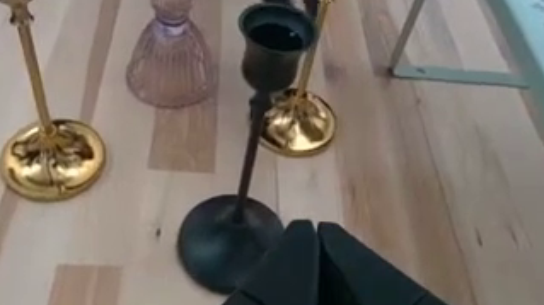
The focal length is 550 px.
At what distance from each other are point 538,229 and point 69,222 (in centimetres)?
31.9

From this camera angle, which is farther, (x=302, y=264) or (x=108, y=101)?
(x=108, y=101)

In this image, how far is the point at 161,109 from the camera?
1.367ft

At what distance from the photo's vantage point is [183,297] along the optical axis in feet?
1.059

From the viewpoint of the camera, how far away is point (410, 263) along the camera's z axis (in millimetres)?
360

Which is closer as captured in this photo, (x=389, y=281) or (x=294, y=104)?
(x=389, y=281)

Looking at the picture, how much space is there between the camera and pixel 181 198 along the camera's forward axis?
367 millimetres

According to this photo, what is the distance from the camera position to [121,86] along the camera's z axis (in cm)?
42.7

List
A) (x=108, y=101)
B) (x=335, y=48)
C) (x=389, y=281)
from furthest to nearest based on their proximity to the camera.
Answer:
(x=335, y=48) → (x=108, y=101) → (x=389, y=281)

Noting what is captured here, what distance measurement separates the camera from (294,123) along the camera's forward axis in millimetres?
412

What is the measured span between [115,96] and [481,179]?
28.3cm

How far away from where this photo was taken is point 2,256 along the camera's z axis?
0.322 m

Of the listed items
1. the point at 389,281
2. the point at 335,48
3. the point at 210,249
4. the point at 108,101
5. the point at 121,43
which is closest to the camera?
the point at 389,281

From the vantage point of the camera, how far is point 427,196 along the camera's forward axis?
399 mm

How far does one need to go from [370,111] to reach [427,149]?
0.176 feet

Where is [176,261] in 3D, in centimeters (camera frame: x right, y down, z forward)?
(-5.8, 6.6, 33.7)

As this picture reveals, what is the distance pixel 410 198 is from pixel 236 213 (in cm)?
13.6

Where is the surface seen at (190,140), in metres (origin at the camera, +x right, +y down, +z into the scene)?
(-0.059, -0.009, 0.402)

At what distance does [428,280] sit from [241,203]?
13.3 cm

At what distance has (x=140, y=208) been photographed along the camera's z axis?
0.358 meters

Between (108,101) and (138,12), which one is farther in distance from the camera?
(138,12)

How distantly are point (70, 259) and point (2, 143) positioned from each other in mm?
106

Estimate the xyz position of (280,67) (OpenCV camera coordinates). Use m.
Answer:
(0.003, -0.034, 0.222)
